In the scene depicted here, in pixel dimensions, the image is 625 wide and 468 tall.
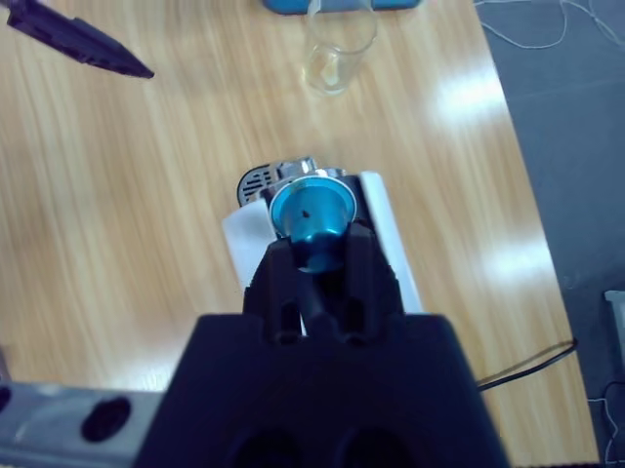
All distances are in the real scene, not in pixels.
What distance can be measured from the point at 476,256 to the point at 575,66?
1.74 metres

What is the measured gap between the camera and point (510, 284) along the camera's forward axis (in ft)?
1.35

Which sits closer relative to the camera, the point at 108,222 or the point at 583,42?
the point at 108,222

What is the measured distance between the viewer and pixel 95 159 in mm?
315

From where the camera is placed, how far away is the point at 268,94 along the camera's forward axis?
0.35 meters

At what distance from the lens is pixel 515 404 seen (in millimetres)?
406

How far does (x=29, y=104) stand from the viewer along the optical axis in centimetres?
30.3

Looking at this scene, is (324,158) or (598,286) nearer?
(324,158)

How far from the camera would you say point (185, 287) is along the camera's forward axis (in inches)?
12.93

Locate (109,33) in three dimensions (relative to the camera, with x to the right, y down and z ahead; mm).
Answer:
(-241, -246, 322)

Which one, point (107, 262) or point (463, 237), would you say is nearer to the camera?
point (107, 262)

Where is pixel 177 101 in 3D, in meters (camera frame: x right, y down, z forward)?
(-0.166, -0.169, 0.334)

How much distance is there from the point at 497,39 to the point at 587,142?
0.68m

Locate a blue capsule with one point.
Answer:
[308,210]

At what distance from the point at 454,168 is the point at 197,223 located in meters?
0.34

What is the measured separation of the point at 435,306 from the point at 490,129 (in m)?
0.27

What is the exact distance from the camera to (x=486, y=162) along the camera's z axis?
0.41 m

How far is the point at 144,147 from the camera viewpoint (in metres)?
0.33
